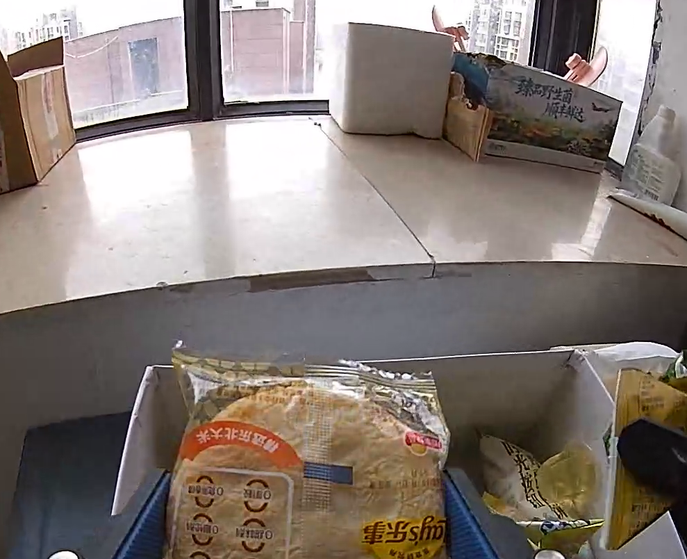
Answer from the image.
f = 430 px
(1) Checking: how far is the windowsill at (x=246, y=207) from my camera right now? [cm] Leave out the unit.
Solution: 39.0
(2) What's the z-distance of the rice cracker pack at (x=310, y=547) from the camera? [cm] Leave out the unit.
Solution: 8.5
(3) Pick the nearer of the white bin at (x=139, y=436) and the surface at (x=281, y=92).
Solution: white bin at (x=139, y=436)
(4) From the camera's point of view, which is nearer: the surface at (x=606, y=459) or the surface at (x=12, y=464)?
Solution: surface at (x=606, y=459)
(5) hey which is further back, the surface at (x=10, y=215) or the surface at (x=431, y=487)
Solution: surface at (x=10, y=215)
(6) what is distance between the white bin at (x=139, y=436) and the surface at (x=10, y=215)
[cm] Leave out the unit.
Solution: 38.9
